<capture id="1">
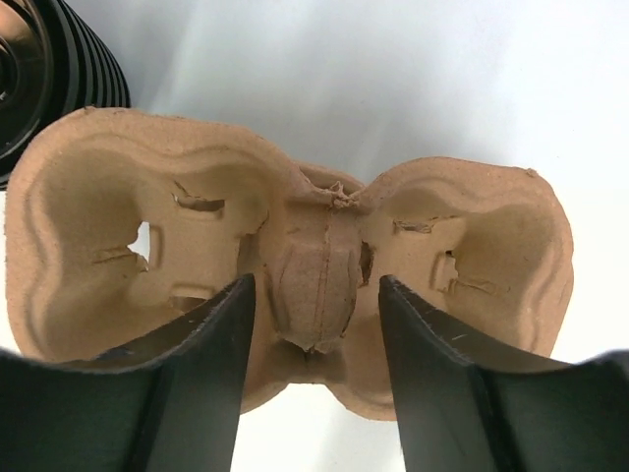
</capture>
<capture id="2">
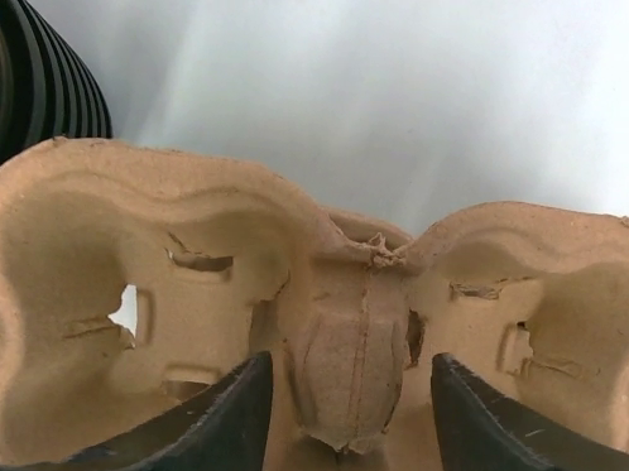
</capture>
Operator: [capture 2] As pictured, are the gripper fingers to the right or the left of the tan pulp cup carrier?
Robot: Right.
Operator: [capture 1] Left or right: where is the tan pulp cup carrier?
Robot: Left.
